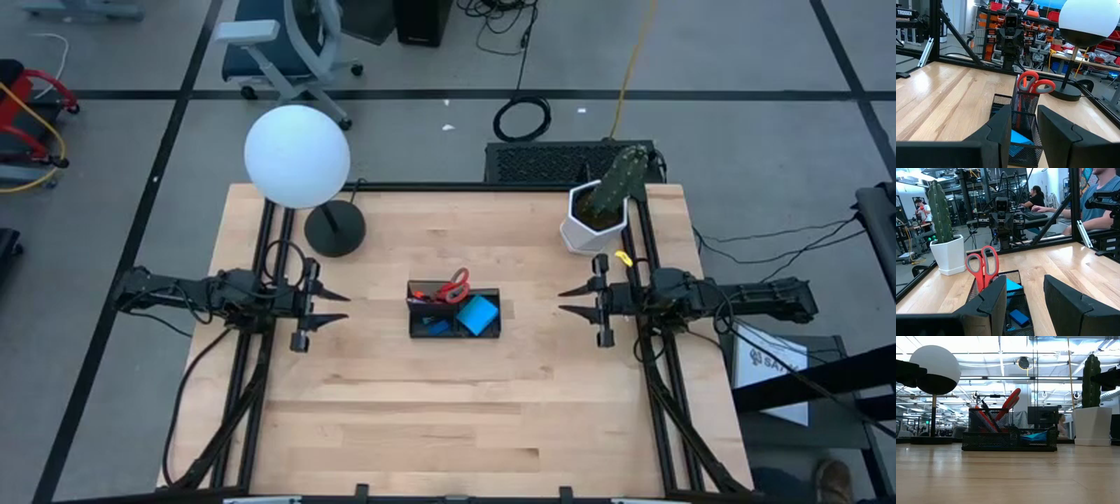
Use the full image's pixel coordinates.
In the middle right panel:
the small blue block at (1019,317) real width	25 millimetres
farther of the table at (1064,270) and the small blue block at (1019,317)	The table
